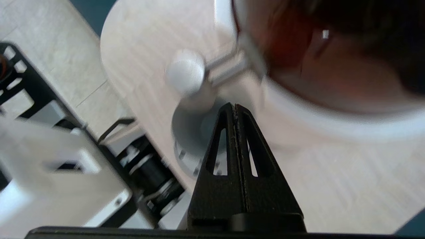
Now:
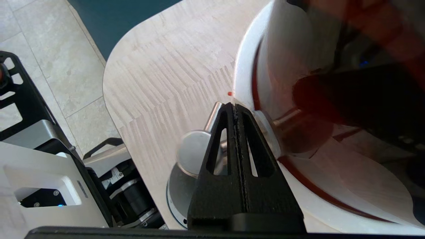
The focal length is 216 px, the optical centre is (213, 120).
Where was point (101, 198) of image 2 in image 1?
[119, 167]
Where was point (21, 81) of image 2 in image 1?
[24, 68]
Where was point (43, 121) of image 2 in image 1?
[52, 103]
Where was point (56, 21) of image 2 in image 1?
[48, 11]
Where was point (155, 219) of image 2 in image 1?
[176, 189]
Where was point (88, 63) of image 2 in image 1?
[87, 50]
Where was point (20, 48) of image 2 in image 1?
[19, 44]
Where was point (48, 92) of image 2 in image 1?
[55, 84]
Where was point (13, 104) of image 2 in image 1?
[23, 90]
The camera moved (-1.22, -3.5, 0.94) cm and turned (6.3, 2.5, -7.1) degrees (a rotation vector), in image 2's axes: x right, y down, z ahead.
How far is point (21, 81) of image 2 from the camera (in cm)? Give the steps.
In image 1: (24, 68)
Lens distortion: small
With the camera's turn undone = (24, 68) rotated by (-6.3, -2.5, 7.1) degrees = (19, 67)
Disparity in y = 67 − 81 = -14 px
Pixels from centre = 67 − 120 = -53 px
Depth = (focal length × move down − pixels from centre × move ahead) / disparity = (216 × (-3.5) − (-53) × 0.94) / (-14) = (-756 − (-49.82)) / (-14) = -706.18 / (-14) = 50.4 cm
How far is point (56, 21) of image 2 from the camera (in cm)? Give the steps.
In image 1: (48, 11)
Lens distortion: small
With the camera's turn undone = (48, 11) rotated by (-6.3, -2.5, 7.1) degrees = (55, 17)
Disparity in y = 17 − 21 = -4 px, too small to triangulate
Depth by eye ≈ 156.1 cm
